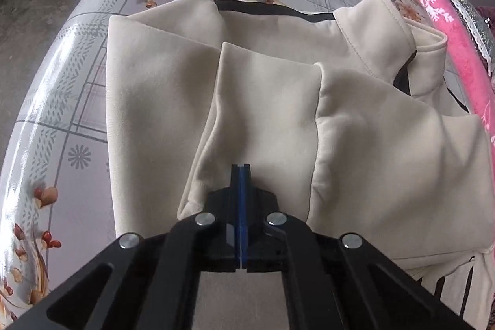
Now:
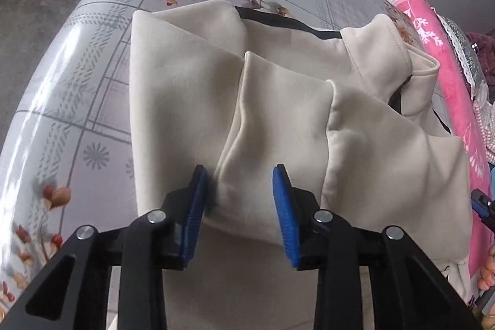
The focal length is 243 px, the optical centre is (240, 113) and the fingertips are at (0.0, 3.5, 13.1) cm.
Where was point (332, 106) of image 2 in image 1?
[321, 90]
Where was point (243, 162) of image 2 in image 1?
[220, 157]
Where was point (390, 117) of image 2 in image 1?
[394, 98]
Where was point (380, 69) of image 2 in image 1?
[379, 48]
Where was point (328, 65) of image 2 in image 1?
[321, 49]
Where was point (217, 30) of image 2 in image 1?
[193, 25]
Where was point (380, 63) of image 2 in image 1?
[378, 41]
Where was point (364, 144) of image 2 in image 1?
[362, 130]
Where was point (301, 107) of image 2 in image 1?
[285, 94]
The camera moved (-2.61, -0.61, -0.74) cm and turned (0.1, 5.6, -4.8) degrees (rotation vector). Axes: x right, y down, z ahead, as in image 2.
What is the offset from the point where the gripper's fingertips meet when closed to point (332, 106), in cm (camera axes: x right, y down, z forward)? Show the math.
In image 1: (321, 90)
Lens distortion: small
Corrected for the turn = (321, 90) rotated by (-0.1, -5.6, 4.8) degrees = (297, 97)
Shift in x = 297 - 332 = -35 px
Pixels from centre = 297 - 240 = 57 px
Depth = (focal length * move right - pixels from centre * move ahead) / shift = (243 * (-2.61) - 57 * (-0.74)) / (-35) = (-634.23 - (-42.18)) / (-35) = -592.05 / (-35) = 16.9 cm
Right of the camera ≈ 6.8 cm
Down from the camera ≈ -0.5 cm
Offset = (right, down, depth) - fingertips = (6.8, -0.5, 16.9) - (0.0, 3.5, 13.1) = (6.8, -4.0, 3.8) cm
Between the fingers? no
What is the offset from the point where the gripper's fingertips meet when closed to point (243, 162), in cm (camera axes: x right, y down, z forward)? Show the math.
In image 1: (220, 157)
Lens distortion: small
Corrected for the turn = (220, 157) rotated by (-0.1, -5.6, 4.8) degrees = (192, 155)
Shift in x = 192 - 243 = -51 px
Pixels from centre = 192 - 240 = -48 px
Depth = (focal length * move right - pixels from centre * move ahead) / shift = (243 * (-2.61) - (-48) * (-0.74)) / (-51) = (-634.23 - 35.52) / (-51) = -669.75 / (-51) = 13.1 cm
Right of the camera = (x - centre x) * depth / focal length = (243 - 240) * 13.1 / 243 = 0.2 cm
Down from the camera = (y - centre y) * depth / focal length = (162 - 113) * 13.1 / 243 = 2.6 cm
Offset = (right, down, depth) - fingertips = (0.2, 2.6, 13.1) - (0.0, 3.5, 13.1) = (0.2, -0.9, 0.0) cm
Between the fingers? yes
